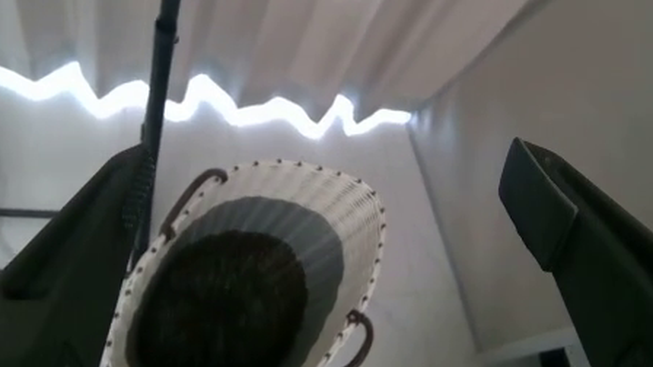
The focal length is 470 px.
<question>Straight-line distance, the surface at (496,108) to the surface at (391,363) (cm)?</question>
<answer>Roughly 72.1 cm in a straight line.</answer>
<question>camera to the surface at (496,108) longer than camera to the surface at (220,38)?</question>
<answer>yes</answer>
<question>I'm trying to tell which is farther from the camera, the surface at (235,124) or the surface at (69,6).</question>
<answer>The surface at (235,124) is the farther one.</answer>
<question>How far would I have to move to get from the surface at (548,61) to the surface at (235,124) in a straight line (cm)?</question>
<answer>Just about 82.2 cm.</answer>
<question>How far is the surface at (548,61) from me, looking through this camera (cm)?</question>
<answer>It's about 118.2 cm away.</answer>
<question>Along the viewing direction, how far away is the surface at (461,137) (cm)?</question>
<answer>The surface at (461,137) sits about 138.9 cm away.</answer>
<question>How far away does the surface at (391,363) sit from the point where this was shot (cm)?</question>
<answer>Roughly 118.0 cm.</answer>
